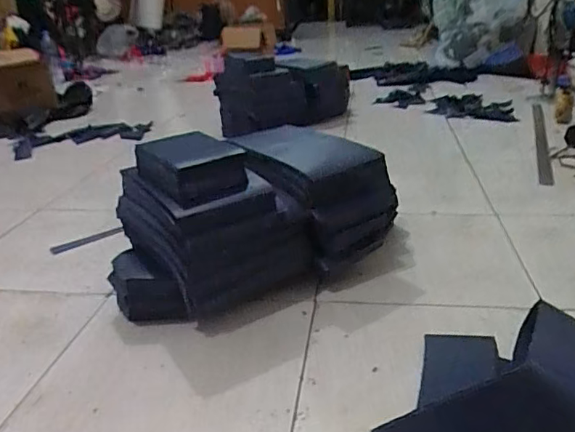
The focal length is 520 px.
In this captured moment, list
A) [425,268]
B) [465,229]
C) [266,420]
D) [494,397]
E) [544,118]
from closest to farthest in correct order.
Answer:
[494,397], [266,420], [425,268], [465,229], [544,118]

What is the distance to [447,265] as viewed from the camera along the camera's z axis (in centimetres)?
101.6

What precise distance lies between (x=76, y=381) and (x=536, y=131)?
164.8 centimetres

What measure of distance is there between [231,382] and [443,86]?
2.393 metres

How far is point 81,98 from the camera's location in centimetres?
225.8

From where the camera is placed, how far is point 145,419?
2.347 ft

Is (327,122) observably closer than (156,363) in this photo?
No

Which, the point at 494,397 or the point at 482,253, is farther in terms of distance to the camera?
the point at 482,253

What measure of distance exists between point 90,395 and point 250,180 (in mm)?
401

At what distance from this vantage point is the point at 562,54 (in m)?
2.216

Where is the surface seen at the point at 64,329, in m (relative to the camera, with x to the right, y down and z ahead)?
(-0.391, 0.198, 0.915)

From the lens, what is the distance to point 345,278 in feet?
3.203

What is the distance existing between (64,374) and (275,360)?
0.323m

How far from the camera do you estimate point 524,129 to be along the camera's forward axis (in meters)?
1.849

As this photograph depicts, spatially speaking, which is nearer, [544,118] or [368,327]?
[368,327]

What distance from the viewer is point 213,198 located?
0.823m

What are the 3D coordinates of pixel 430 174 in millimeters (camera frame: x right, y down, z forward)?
(430, -126, 1554)

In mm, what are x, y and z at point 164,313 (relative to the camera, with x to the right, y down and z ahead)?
(-213, 169, 901)

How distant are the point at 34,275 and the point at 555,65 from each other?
222.7cm

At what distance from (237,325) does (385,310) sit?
0.859ft

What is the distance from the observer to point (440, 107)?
2223mm

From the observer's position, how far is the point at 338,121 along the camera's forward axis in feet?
6.981

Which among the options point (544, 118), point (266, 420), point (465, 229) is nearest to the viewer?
point (266, 420)
